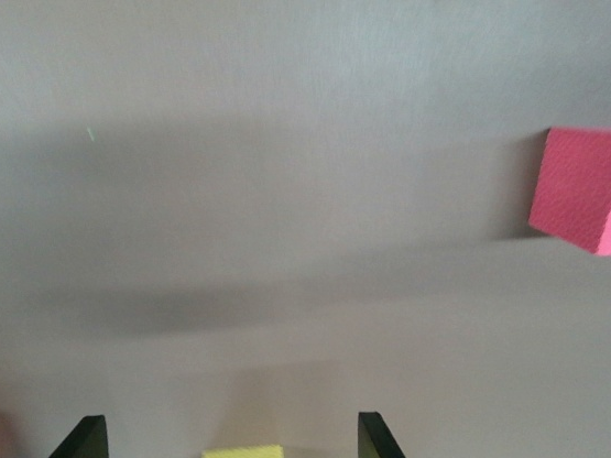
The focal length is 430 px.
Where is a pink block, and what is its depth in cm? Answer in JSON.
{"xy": [573, 193], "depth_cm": 23.4}
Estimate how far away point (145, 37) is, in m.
0.227
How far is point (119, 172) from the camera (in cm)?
25.3
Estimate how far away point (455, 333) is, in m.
0.298
